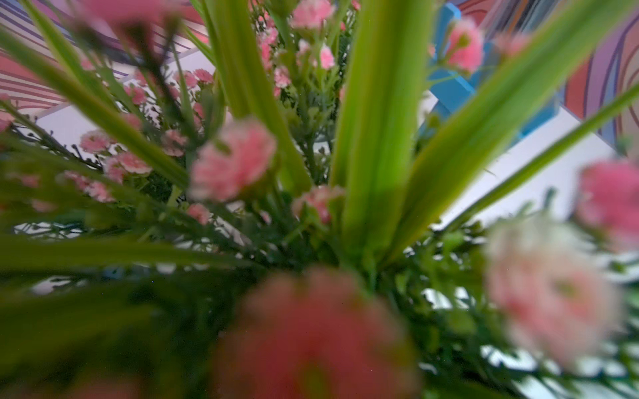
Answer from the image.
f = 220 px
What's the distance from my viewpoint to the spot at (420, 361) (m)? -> 0.071 meters
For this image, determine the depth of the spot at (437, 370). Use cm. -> 6.8 centimeters
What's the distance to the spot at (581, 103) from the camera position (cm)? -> 38.0 centimeters
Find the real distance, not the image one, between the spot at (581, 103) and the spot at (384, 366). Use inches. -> 22.5 inches
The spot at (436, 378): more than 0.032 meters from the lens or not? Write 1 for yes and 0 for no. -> 1
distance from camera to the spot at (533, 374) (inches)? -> 2.2 inches
